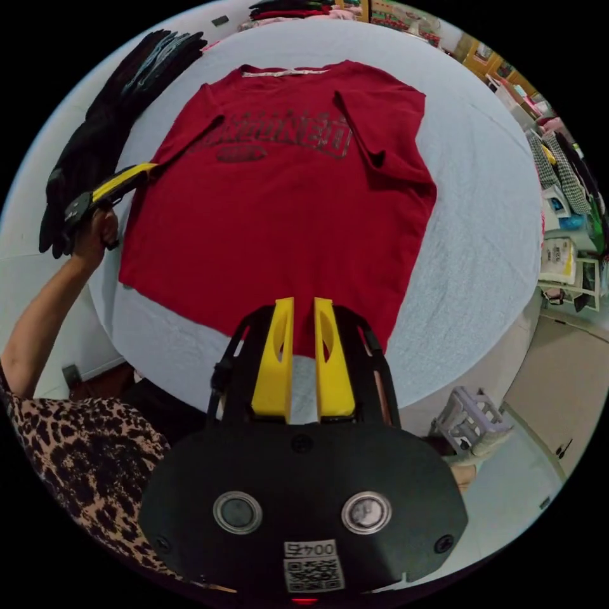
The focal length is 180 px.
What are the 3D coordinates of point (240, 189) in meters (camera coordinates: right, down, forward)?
(-0.071, -0.129, 0.160)

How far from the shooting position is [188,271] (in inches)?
7.39

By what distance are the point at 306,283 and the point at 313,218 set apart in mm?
63

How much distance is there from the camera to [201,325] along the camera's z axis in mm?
199

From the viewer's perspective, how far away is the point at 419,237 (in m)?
0.140

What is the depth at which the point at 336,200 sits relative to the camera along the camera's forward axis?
0.490 feet

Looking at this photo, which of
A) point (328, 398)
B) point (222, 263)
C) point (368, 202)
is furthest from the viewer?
point (222, 263)

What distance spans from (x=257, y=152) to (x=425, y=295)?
0.237 meters

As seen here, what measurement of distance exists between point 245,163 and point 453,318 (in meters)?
0.287

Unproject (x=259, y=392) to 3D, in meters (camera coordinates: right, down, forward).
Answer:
(-0.018, 0.033, 0.065)

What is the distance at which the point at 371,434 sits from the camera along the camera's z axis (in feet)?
0.151

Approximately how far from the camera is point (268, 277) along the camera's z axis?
6.86 inches

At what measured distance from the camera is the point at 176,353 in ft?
0.710

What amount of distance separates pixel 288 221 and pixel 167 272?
0.572 feet

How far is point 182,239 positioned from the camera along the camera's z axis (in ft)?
0.596

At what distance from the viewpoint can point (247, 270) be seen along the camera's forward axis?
0.176 m

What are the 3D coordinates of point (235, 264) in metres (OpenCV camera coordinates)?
(-0.075, -0.048, 0.177)

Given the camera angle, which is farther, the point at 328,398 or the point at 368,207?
the point at 368,207

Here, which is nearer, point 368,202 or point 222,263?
point 368,202

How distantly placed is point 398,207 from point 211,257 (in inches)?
7.97

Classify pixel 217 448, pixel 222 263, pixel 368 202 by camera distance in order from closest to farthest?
1. pixel 217 448
2. pixel 368 202
3. pixel 222 263

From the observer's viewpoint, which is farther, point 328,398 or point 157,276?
point 157,276

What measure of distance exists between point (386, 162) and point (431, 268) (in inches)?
4.36
